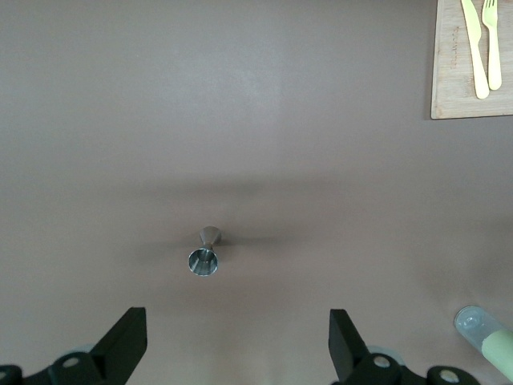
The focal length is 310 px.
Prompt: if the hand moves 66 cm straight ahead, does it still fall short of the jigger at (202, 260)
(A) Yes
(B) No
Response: B

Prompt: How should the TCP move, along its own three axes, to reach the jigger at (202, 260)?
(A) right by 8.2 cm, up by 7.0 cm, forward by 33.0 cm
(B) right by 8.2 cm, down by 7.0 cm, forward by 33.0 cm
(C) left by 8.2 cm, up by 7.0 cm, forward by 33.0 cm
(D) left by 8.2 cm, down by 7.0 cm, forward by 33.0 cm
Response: D

